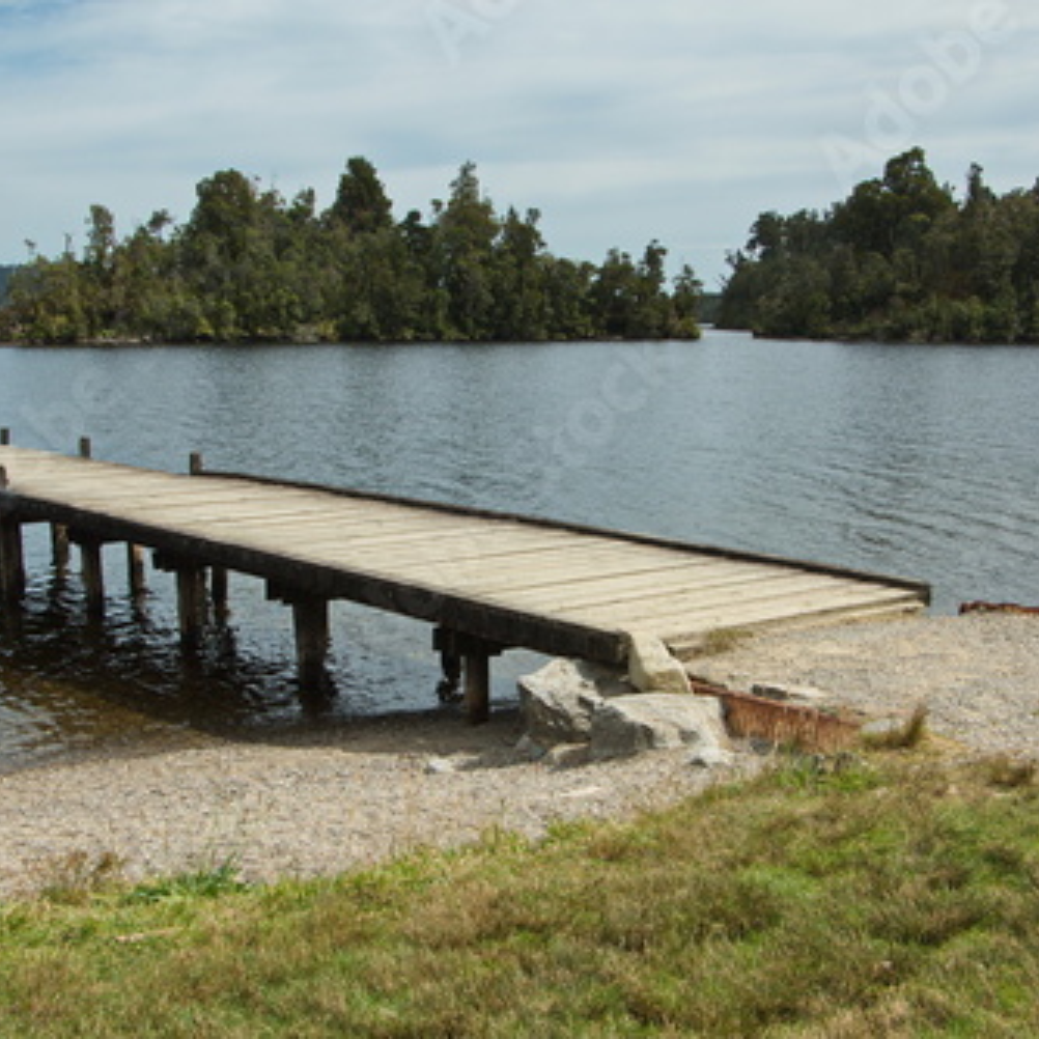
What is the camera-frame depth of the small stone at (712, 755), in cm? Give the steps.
Edges: (689, 757), (734, 757)
True size across the line of sight ≈ 30.2 cm
Size in pixels = 734 − 689 = 45 px
Focal length ≈ 1360 px
Depth = focal length × true size ÷ size in pixels = 1360 × 30.2 ÷ 45 = 912.7 cm
